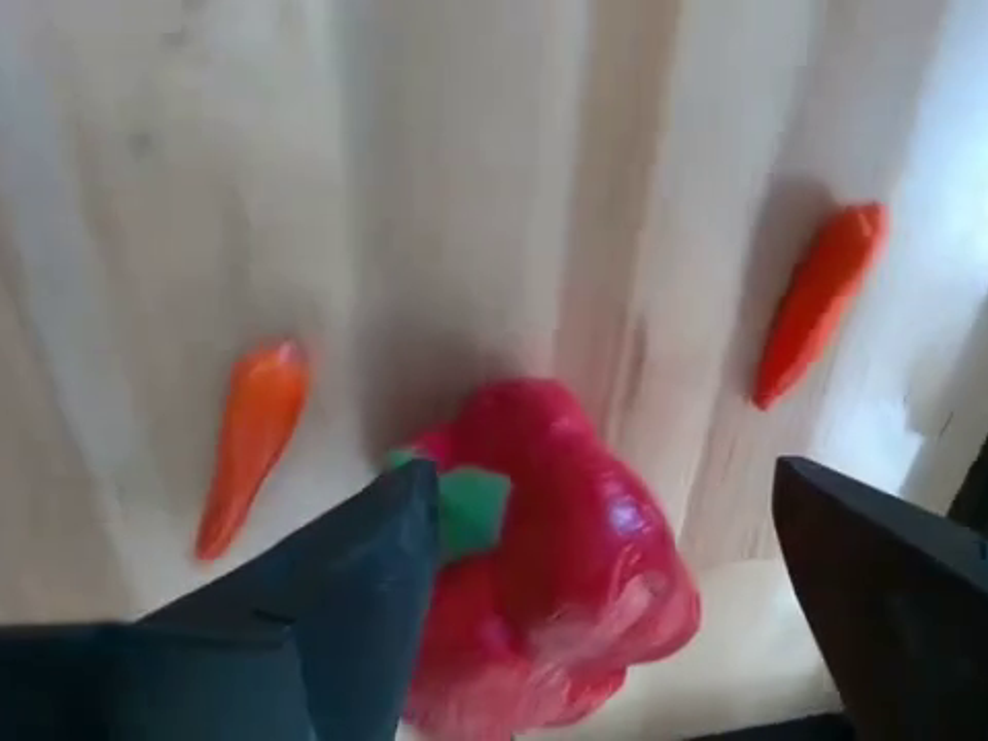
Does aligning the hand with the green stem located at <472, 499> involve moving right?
no
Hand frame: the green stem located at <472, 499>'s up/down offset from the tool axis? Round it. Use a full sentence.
For the arm to point straight at the green stem located at <472, 499>, its up/down shift in the gripper's own frame is 0.01 m down.
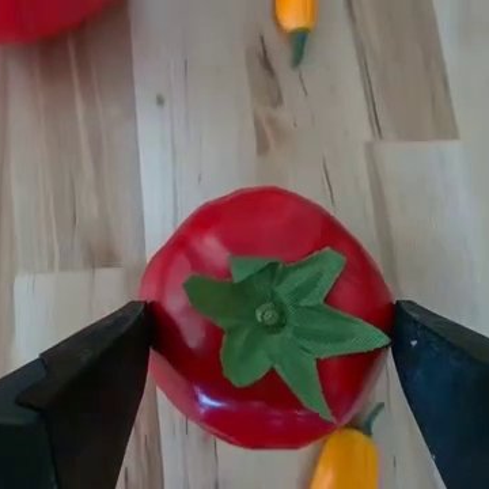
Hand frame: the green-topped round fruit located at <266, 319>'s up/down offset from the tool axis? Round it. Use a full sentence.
For the arm to point straight at the green-topped round fruit located at <266, 319>, its up/down shift in the gripper's own frame is 0.01 m up.
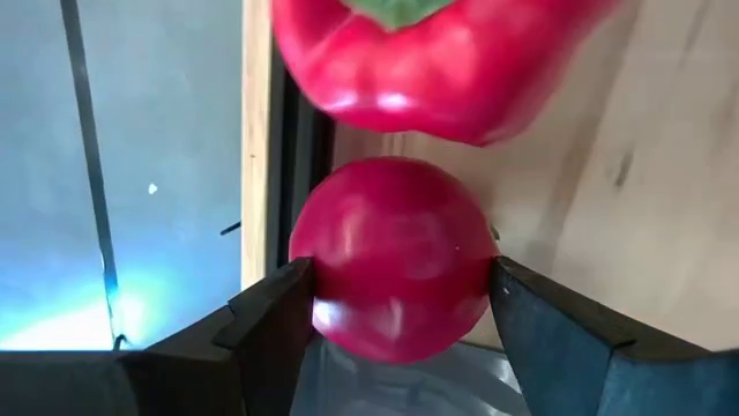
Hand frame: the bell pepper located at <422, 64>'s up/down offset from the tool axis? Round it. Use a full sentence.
For the arm to point straight at the bell pepper located at <422, 64>, its up/down shift in the gripper's own frame is 0.06 m up.
